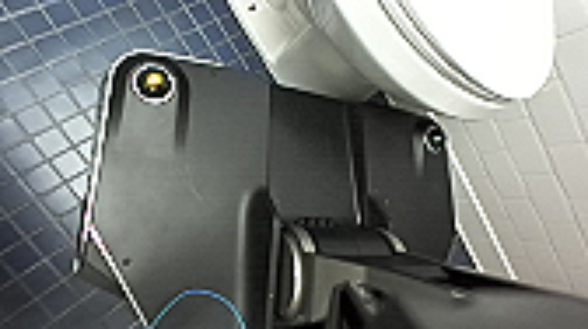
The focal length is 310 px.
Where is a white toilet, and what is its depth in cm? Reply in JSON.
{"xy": [453, 54], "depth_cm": 41.6}
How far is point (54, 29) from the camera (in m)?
0.62
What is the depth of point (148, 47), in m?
0.70
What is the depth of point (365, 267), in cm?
30.1
